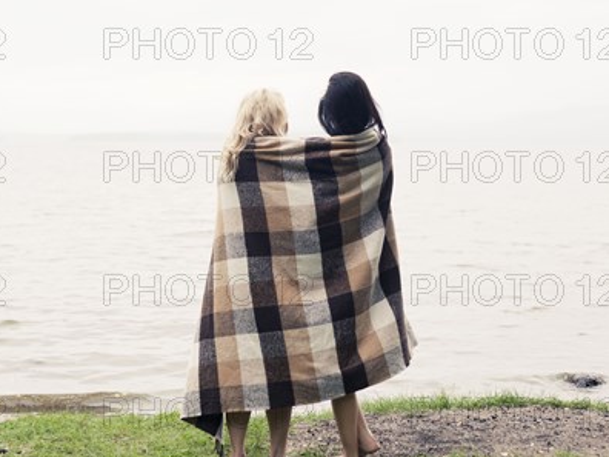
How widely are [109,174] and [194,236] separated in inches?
1496

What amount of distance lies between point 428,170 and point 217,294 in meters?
68.9

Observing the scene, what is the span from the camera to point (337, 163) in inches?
224

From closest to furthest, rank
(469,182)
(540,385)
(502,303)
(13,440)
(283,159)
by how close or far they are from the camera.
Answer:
(283,159), (13,440), (540,385), (502,303), (469,182)

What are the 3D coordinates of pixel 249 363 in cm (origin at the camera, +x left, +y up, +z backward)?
(32, -79, -574)

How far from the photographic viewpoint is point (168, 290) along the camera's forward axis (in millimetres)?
19320

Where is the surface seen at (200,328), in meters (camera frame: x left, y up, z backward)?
(0.62, -0.60, -5.86)

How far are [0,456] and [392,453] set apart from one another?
255 centimetres

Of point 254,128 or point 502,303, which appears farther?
point 502,303

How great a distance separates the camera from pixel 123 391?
11111 millimetres

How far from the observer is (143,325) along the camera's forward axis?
1539 centimetres

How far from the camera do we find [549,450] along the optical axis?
644 cm

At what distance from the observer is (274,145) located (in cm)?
567

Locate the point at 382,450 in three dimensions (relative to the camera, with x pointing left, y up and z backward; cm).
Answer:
(-51, -145, -649)

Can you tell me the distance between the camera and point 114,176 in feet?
223

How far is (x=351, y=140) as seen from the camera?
5.68 m

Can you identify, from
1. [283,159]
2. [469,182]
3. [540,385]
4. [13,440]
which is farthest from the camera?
[469,182]

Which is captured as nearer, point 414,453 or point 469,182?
point 414,453

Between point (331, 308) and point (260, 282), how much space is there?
44 centimetres

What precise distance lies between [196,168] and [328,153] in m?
70.0

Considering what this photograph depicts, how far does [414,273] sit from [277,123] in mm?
17002

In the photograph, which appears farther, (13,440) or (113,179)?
(113,179)

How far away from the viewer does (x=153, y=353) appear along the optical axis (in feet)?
43.7
